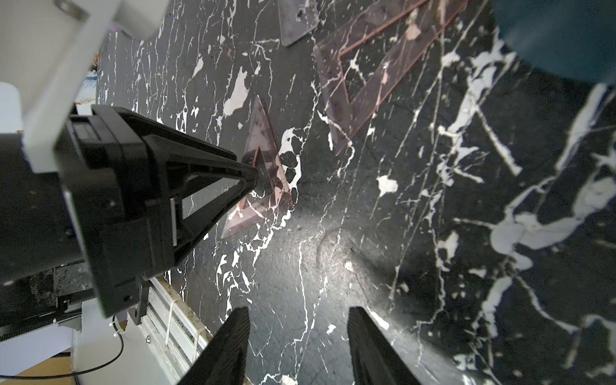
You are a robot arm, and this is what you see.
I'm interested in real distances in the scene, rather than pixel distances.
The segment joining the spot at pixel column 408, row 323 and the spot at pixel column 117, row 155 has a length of 0.158 metres.
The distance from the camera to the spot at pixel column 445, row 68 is 0.103 metres.
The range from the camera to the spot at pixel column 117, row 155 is 0.091 metres.
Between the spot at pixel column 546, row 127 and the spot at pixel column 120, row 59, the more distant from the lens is the spot at pixel column 120, row 59.
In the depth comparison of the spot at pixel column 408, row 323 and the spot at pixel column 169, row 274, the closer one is the spot at pixel column 408, row 323.
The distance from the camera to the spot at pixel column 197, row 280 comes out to 0.232 metres.
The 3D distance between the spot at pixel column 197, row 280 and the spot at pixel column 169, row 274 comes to 0.066 metres.
